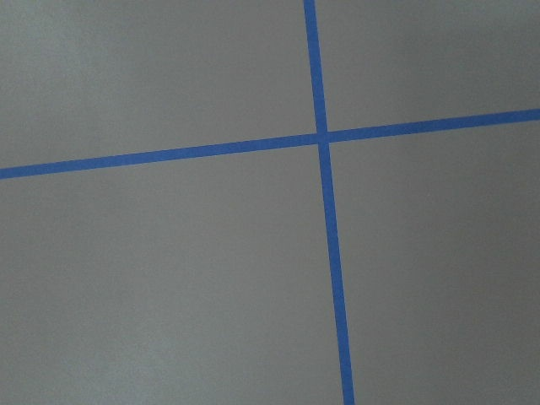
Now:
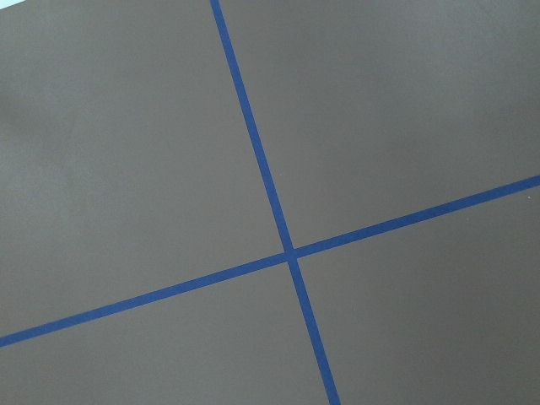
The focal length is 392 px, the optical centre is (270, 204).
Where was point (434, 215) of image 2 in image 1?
[492, 122]
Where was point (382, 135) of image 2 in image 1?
[459, 17]
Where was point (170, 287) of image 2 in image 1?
[184, 148]
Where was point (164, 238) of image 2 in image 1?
[184, 92]
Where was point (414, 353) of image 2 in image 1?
[431, 263]
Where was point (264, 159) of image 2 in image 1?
[314, 20]
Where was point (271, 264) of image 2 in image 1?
[299, 143]
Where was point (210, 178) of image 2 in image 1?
[247, 31]
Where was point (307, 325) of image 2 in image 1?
[326, 215]
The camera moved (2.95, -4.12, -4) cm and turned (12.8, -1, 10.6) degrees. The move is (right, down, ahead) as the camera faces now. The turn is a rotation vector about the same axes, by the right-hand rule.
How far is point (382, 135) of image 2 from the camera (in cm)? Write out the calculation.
Match in image 1: (459, 17)
Lens distortion: small
Without the rotation = (459, 17) rotated by (-12.8, 1, -10.6) degrees = (424, 85)
Parallax in y = 85 - 135 = -50 px
Pixels from centre = 85 - 204 = -119 px
Depth = (focal length · move down - pixels from centre · move ahead) / parallax = (392 · (-4.12) - (-119) · (-4)) / (-50) = (-1615.04 - 476) / (-50) = -2091.04 / (-50) = 41.8 cm
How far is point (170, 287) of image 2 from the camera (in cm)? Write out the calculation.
Match in image 1: (184, 148)
Lens distortion: small
Without the rotation = (184, 148) rotated by (-12.8, 1, -10.6) degrees = (191, 252)
Parallax in y = 252 - 287 = -35 px
Pixels from centre = 252 - 204 = 48 px
Depth = (focal length · move down - pixels from centre · move ahead) / parallax = (392 · (-4.12) - 48 · (-4)) / (-35) = (-1615.04 - (-192)) / (-35) = -1423.04 / (-35) = 40.7 cm
